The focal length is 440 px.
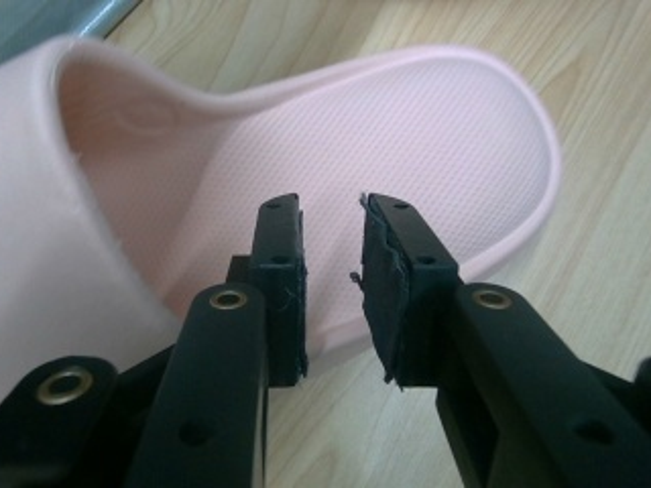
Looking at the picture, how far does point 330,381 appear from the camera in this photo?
15.2 cm

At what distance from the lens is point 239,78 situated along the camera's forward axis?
6.90 inches

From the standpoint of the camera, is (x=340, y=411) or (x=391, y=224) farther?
(x=340, y=411)

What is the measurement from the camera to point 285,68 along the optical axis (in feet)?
0.588

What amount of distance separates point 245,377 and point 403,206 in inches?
2.60

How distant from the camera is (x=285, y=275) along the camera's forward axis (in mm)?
82

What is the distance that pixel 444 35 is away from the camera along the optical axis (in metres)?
0.193

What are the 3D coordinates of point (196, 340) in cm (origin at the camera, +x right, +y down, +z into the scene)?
(-2.0, 1.5, 6.6)

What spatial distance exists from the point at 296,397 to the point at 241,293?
8.2 cm

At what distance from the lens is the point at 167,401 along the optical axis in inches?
2.18

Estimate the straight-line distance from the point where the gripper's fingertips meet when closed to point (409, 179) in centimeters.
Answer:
7.4

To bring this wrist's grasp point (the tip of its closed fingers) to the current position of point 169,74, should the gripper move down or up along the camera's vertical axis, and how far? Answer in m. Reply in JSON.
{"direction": "up", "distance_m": 0.063}

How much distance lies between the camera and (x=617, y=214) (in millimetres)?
183

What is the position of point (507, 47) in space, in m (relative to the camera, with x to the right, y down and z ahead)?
(0.079, -0.086, 0.196)

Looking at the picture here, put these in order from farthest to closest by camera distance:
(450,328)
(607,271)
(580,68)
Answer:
1. (580,68)
2. (607,271)
3. (450,328)

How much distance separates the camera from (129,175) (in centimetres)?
15.6

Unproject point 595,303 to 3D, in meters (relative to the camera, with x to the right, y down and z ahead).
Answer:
(0.102, 0.023, 0.172)

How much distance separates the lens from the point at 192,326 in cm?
7.0

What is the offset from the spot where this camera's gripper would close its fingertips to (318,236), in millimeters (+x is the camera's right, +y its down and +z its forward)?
(-2, 2, 54)

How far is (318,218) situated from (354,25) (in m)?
0.089

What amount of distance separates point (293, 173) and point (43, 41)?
11.2cm

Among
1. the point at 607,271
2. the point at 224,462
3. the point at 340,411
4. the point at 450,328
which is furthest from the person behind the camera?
the point at 607,271

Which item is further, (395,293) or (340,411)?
(340,411)

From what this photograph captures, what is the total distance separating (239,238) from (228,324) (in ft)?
0.301

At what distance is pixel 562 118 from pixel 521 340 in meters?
0.156

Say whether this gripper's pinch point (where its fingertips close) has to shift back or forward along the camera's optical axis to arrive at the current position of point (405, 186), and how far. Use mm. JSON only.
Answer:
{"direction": "forward", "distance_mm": 63}

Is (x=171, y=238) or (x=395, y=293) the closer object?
(x=395, y=293)
